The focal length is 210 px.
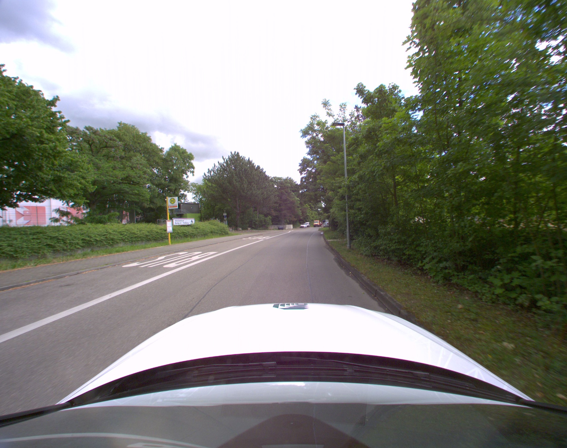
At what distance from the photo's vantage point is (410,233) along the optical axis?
620 centimetres

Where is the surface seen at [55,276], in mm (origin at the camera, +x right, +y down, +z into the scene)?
(-6647, 1517, 6079)

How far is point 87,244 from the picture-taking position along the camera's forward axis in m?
10.8

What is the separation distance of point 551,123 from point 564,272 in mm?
2045

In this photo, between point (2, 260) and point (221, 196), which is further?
point (221, 196)

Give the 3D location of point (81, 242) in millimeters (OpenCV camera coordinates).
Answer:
(-10131, 961, 10440)

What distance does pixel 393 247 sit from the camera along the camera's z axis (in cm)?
641

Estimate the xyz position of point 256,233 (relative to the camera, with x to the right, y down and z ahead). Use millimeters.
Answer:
(-4912, 1614, 33607)

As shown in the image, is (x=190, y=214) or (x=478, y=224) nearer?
(x=478, y=224)

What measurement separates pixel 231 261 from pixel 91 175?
421 inches

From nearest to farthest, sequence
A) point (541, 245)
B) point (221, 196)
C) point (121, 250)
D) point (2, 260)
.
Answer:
point (541, 245)
point (2, 260)
point (121, 250)
point (221, 196)

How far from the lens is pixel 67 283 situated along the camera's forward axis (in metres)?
5.61

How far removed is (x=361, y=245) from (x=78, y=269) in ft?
33.9

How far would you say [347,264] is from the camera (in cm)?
697

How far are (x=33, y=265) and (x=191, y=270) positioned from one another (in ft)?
19.9

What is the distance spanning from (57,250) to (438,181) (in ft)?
47.1

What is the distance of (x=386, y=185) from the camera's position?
21.1ft

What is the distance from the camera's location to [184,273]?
21.0 feet

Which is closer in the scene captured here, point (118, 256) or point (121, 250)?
point (118, 256)

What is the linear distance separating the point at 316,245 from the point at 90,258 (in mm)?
11566

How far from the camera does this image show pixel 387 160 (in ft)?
16.8

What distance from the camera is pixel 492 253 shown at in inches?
146

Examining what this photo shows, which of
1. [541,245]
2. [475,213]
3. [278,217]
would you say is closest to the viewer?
[541,245]
